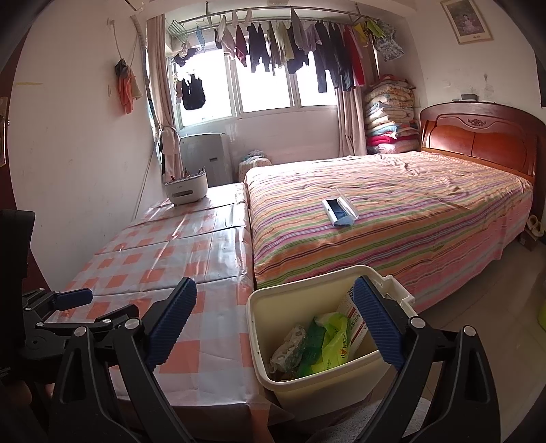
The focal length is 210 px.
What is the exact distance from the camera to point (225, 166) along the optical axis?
2216mm

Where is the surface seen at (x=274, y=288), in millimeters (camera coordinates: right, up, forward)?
(0, -101, 317)

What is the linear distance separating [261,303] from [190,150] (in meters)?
2.24

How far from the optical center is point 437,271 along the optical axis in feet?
1.67

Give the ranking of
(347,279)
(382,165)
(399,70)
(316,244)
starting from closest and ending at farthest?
(347,279), (316,244), (382,165), (399,70)

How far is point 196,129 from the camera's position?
99.15 inches

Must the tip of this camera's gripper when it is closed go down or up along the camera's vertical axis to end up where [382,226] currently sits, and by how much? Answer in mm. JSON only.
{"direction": "up", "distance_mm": 31}

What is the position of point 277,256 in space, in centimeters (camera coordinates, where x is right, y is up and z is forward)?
(0.7, -6.9, 44.0)

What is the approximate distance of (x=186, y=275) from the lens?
39.2 cm

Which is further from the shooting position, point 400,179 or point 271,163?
point 271,163

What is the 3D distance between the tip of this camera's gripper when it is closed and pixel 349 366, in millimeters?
147

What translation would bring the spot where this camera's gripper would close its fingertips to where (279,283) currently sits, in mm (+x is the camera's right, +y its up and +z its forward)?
(9, -82, 280)

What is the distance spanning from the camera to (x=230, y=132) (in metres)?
2.59

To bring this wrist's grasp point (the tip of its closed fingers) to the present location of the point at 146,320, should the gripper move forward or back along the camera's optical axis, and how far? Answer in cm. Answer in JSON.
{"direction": "back", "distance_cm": 5.7}

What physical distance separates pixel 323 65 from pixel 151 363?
285.3 cm

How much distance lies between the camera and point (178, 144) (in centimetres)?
162.9

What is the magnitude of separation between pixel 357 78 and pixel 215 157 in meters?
1.97

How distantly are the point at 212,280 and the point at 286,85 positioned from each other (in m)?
2.91

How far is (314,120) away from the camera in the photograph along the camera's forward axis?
265.8cm

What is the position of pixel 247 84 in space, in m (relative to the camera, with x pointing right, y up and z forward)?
(-0.366, 1.896, 2.378)

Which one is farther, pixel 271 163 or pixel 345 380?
pixel 271 163

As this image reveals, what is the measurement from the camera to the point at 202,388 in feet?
0.56

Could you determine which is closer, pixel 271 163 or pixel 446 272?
pixel 446 272

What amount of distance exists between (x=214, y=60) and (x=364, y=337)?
3253 mm

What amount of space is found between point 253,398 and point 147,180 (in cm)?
161.7

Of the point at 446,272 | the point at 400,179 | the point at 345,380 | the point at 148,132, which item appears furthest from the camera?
the point at 148,132

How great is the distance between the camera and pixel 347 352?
24.9 centimetres
